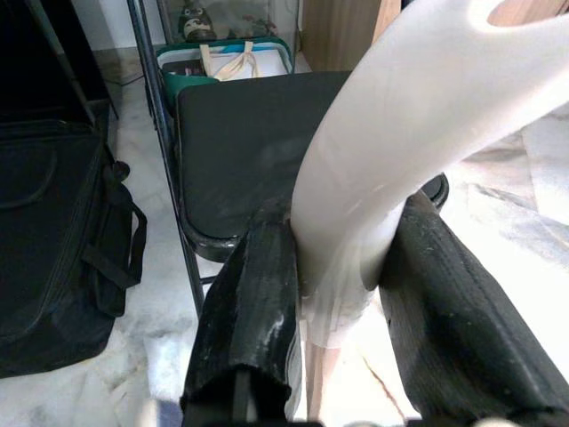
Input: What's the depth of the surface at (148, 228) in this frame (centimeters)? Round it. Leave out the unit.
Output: 95
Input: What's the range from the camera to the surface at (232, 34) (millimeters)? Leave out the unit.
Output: 1233
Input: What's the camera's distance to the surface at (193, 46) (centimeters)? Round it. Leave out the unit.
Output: 101
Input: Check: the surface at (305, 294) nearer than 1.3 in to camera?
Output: No.
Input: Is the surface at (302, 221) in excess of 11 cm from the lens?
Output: No.
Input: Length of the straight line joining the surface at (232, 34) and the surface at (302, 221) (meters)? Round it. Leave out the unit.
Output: 1.32
